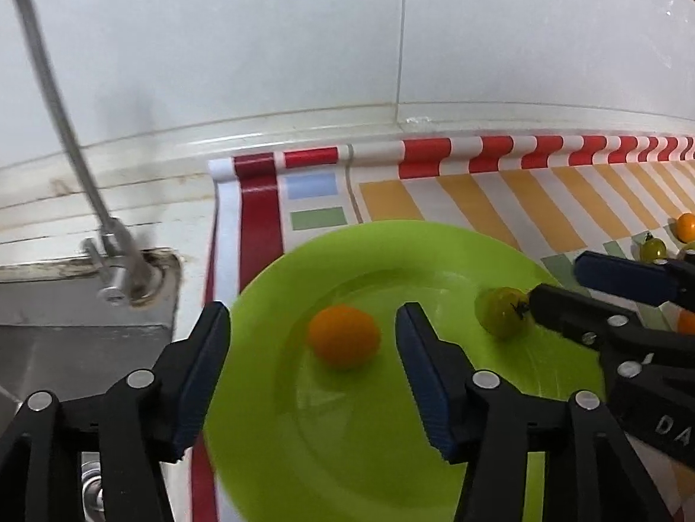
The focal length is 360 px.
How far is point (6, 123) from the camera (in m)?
0.234
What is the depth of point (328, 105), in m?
0.282
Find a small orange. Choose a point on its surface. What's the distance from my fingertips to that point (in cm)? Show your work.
Where the fingertips would meet: pixel (312, 312), depth ≈ 13.1 cm
Small orange: pixel (341, 334), depth ≈ 16.9 cm
Forward = object depth − fingertip depth = 16.9 − 13.1 = 3.8 cm
Right of the fingertips ≈ 1.4 cm
Down from the fingertips ≈ 2.2 cm
Straight-line distance = √(forward² + right² + down²) = √(3.8² + 1.4² + 2.2²) = 4.6 cm
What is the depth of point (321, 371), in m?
0.179
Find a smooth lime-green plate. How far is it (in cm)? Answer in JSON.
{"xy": [324, 460], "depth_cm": 14.3}
